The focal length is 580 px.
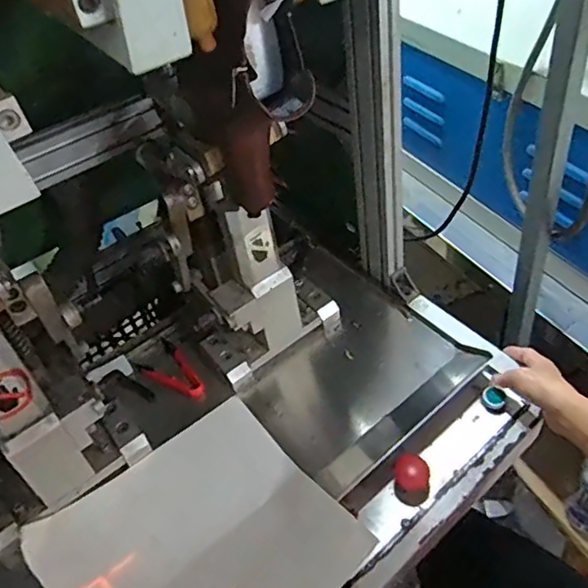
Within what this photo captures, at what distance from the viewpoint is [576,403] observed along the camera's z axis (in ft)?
1.97

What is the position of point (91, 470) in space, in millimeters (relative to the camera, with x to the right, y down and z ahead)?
(-225, 192, 687)

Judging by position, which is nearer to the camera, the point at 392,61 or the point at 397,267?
the point at 392,61

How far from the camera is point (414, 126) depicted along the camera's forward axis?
1118 mm

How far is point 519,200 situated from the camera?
89.7cm

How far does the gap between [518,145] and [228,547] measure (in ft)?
2.35

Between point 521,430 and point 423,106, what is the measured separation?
646 millimetres

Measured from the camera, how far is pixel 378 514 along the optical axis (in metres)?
0.64

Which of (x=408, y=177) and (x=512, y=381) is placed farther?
(x=408, y=177)

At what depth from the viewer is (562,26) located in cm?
58.8

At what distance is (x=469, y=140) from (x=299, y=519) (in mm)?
726

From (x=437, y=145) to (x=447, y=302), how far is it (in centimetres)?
30.7

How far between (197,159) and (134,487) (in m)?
0.48

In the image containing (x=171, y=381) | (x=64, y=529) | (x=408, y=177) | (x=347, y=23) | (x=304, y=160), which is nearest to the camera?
(x=347, y=23)

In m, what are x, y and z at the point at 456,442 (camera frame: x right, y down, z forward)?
(0.196, 0.173, 0.708)

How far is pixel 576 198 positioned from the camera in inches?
33.15

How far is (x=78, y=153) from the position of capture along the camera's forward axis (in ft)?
2.47

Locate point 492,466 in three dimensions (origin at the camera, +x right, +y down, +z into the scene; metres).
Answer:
(0.221, 0.186, 0.654)

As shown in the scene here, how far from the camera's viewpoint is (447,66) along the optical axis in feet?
3.12

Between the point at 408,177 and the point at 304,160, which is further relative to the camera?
the point at 408,177

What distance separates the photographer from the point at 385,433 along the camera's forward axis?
0.88 meters

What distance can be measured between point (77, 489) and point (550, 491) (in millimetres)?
940

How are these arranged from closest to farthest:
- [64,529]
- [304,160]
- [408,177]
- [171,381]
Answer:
[64,529] → [171,381] → [304,160] → [408,177]
